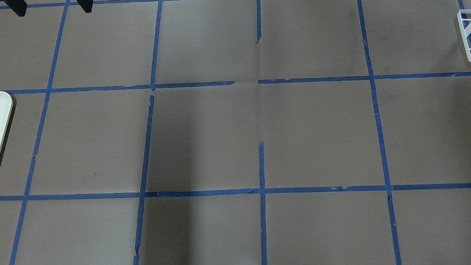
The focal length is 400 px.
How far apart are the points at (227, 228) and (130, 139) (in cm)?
28.1
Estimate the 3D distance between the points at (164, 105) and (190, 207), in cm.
22.9
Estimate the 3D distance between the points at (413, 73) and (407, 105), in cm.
7.9
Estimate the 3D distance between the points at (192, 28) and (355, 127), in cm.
44.3
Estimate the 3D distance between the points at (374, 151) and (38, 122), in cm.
72.3
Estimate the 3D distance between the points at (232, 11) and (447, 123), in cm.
54.0
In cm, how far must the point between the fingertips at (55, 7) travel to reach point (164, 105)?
37.5
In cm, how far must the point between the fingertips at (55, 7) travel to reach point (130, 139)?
38.1
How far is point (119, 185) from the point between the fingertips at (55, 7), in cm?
40.6
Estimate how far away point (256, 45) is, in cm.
92.1
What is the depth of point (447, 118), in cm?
82.8
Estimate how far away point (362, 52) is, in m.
0.900
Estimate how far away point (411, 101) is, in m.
0.844
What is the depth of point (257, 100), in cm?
86.6
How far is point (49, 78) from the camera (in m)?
0.913
